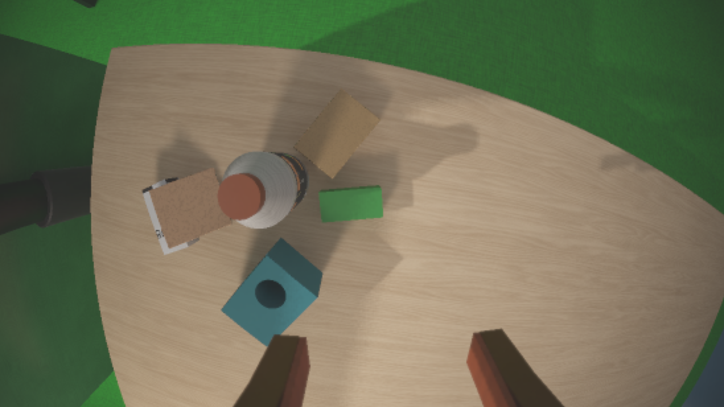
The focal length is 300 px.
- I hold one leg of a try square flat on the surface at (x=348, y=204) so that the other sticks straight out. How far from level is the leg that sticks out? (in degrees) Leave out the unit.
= 90
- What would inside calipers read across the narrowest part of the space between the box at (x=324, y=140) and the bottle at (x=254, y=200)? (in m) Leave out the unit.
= 0.007
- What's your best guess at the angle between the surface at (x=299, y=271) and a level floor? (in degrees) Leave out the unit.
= 90
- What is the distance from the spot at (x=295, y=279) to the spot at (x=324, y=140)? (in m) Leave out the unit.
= 0.134
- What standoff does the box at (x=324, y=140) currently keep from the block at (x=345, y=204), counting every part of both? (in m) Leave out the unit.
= 0.012
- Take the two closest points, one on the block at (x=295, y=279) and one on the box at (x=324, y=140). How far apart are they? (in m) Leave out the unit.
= 0.086
